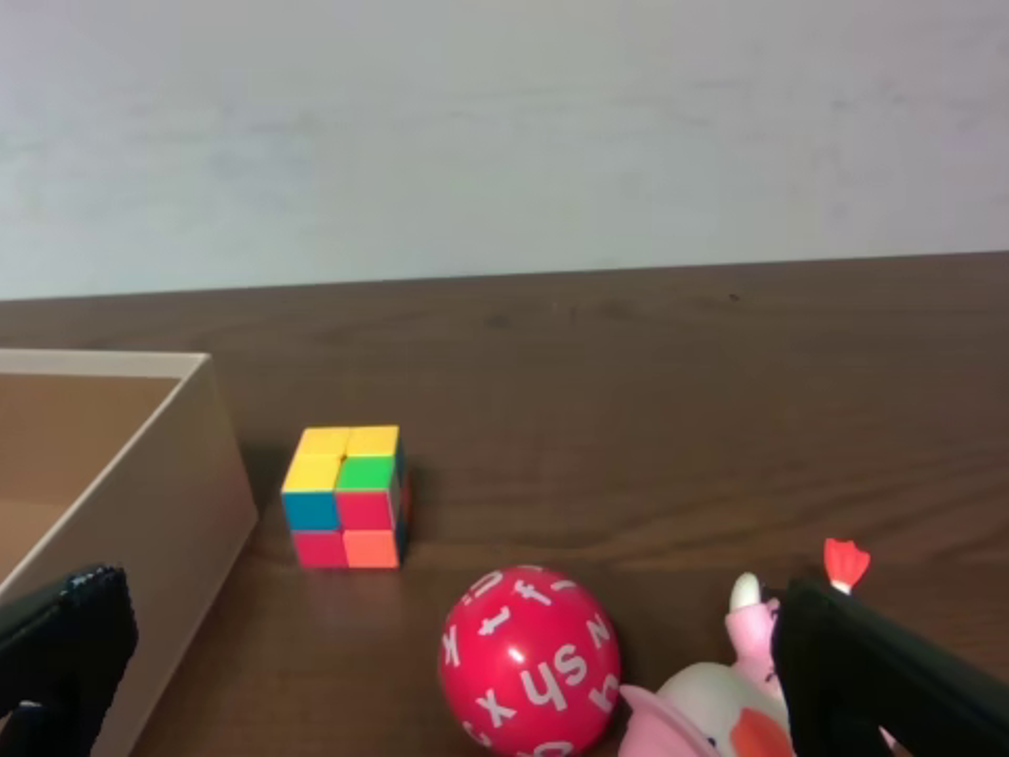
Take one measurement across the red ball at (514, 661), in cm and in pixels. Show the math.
Physical span ≈ 5.9 cm
Endpoints: (440, 661), (619, 661)
Apparent span = 619 − 440 = 179 px
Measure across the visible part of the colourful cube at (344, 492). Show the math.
Physical span ≈ 6.7 cm
Endpoints: (344, 427), (344, 566)
Apparent span = 566 − 427 = 139 px
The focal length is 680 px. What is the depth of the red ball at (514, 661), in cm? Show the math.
Distance = focal length × physical span / apparent span = 680 × 5.9 / 179 = 22.4 cm
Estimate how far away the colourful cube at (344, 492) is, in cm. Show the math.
Distance = focal length × physical span / apparent span = 680 × 6.7 / 139 = 32.8 cm
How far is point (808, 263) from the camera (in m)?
0.585
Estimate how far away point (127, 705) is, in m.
0.255
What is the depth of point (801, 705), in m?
0.085
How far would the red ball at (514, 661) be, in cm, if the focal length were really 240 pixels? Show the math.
Distance = focal length × physical span / apparent span = 240 × 5.9 / 179 = 7.9 cm
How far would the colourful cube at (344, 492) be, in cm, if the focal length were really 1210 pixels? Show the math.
Distance = focal length × physical span / apparent span = 1210 × 6.7 / 139 = 58.3 cm
